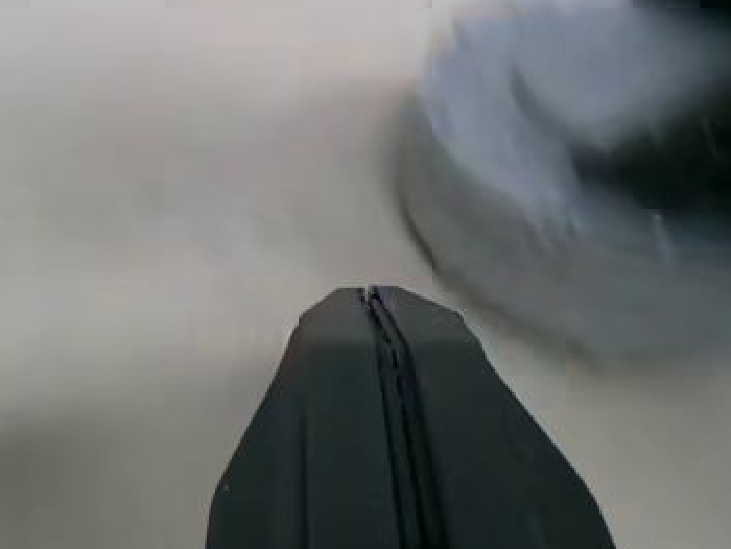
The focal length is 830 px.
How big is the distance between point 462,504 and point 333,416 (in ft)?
0.042

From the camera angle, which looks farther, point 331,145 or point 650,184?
point 331,145

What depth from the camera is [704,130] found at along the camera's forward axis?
0.138 m

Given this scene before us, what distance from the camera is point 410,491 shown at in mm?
62

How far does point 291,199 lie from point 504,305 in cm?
5.2

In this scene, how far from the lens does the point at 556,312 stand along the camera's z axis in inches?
6.60

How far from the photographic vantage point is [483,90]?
0.576 feet

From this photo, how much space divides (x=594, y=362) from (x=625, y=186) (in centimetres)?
3.7

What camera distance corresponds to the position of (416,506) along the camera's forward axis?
62 millimetres

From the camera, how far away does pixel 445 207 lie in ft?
0.560

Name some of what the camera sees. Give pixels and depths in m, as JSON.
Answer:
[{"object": "lid", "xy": [552, 222], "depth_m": 0.155}]

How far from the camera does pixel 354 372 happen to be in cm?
7.3

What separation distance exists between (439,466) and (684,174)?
4.00 inches

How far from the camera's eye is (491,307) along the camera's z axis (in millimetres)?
174

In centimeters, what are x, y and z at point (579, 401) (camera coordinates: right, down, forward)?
(4.1, 2.4, 16.2)

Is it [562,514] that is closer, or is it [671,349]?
[562,514]

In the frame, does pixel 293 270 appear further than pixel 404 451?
Yes

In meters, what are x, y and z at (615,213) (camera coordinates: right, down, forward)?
(0.046, -0.011, 0.156)
